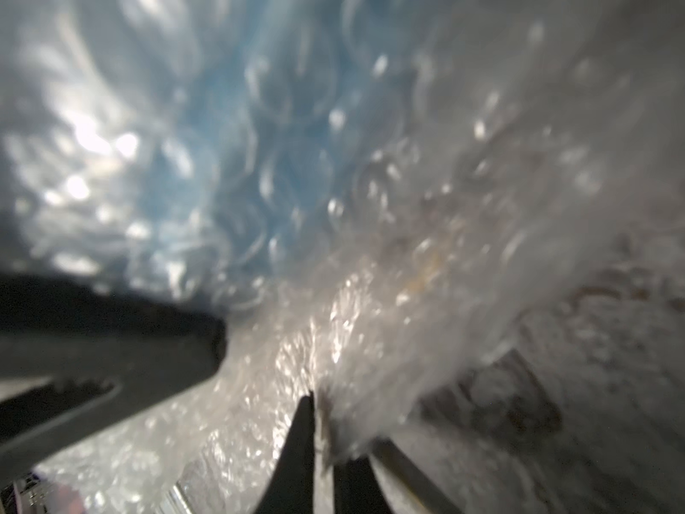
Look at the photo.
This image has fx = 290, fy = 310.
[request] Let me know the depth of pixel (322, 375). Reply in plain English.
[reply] The scene depth at pixel (322, 375) is 91 millimeters.
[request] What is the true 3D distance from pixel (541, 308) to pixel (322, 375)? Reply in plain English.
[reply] The direct distance between pixel (541, 308) and pixel (322, 375) works out to 61 millimeters.
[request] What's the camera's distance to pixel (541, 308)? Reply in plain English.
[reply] The distance between the lens and pixel (541, 308) is 63 millimeters.
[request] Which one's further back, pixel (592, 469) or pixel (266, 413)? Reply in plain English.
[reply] Given pixel (592, 469) and pixel (266, 413), the farther one from the lens is pixel (266, 413).
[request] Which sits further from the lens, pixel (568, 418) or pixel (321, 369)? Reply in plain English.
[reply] Of pixel (321, 369) and pixel (568, 418), the more remote from the camera is pixel (321, 369).
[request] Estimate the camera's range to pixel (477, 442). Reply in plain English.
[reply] Pixel (477, 442) sits 74 millimeters from the camera.
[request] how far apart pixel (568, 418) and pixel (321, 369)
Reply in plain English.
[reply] The vector from pixel (568, 418) to pixel (321, 369) has a length of 61 millimeters.
